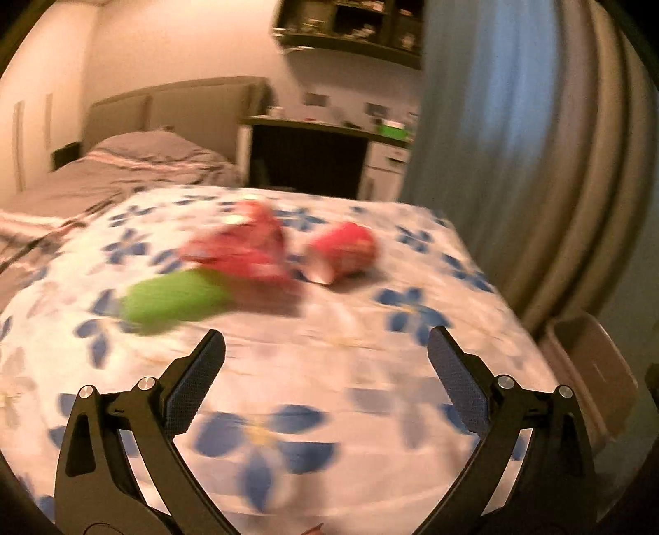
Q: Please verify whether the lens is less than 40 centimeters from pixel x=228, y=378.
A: Yes.
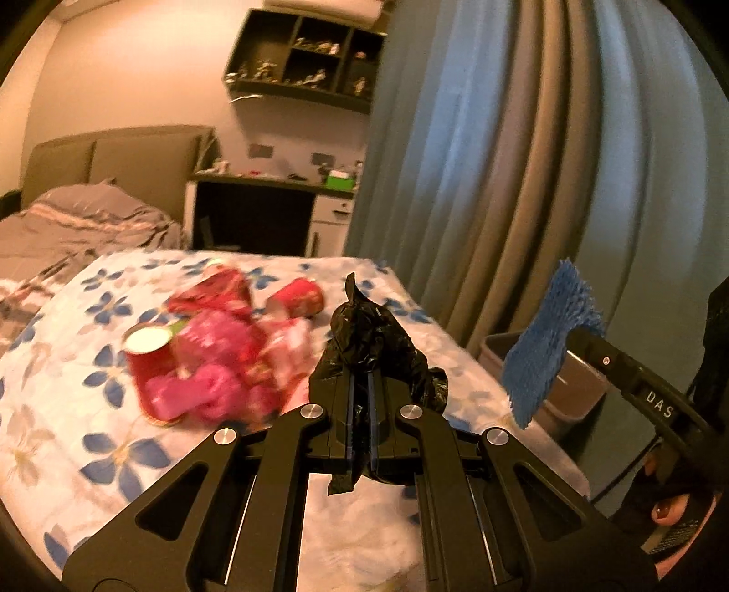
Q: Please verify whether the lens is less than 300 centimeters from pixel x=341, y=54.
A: Yes.
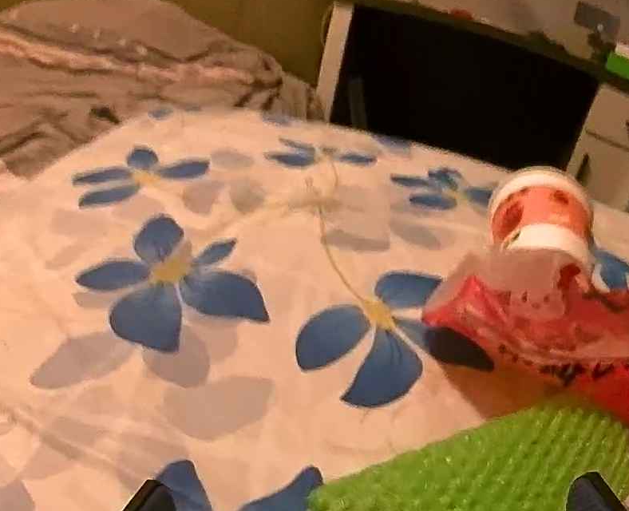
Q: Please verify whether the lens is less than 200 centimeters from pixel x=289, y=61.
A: Yes.
